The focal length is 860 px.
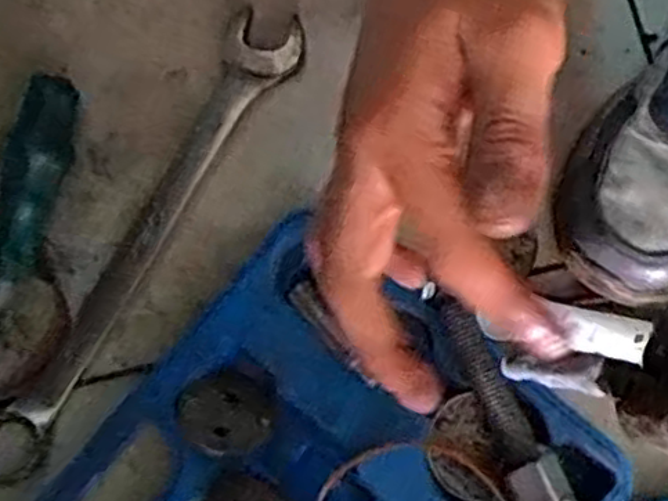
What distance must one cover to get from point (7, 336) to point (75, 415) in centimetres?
4.9

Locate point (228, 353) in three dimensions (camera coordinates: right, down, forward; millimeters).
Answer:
(-46, 45, 387)

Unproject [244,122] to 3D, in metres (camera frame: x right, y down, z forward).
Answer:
(-0.044, -0.064, 0.431)

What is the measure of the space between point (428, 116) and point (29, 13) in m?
0.295

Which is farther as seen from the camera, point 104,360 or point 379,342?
point 104,360

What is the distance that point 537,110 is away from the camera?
223 millimetres

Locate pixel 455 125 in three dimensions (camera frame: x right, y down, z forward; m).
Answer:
(0.034, -0.035, 0.237)

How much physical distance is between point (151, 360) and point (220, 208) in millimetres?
79

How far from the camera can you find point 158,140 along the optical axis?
436 millimetres

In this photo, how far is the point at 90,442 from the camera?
384mm

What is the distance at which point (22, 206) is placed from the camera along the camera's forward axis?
0.416 m

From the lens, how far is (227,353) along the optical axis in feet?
1.269

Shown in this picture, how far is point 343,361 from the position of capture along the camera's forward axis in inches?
14.47

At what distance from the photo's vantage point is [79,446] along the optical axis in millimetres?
388

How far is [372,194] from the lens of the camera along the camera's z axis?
0.853ft

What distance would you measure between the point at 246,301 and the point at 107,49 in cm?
15.8

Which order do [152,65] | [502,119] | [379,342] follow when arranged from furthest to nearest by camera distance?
[152,65], [379,342], [502,119]

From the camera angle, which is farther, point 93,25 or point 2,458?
point 93,25

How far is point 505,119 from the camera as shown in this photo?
22.4 centimetres

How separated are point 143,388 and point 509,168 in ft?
0.742

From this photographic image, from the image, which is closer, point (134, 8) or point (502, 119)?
point (502, 119)

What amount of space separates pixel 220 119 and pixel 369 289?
0.196 metres

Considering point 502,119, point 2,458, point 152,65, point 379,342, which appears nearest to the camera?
point 502,119
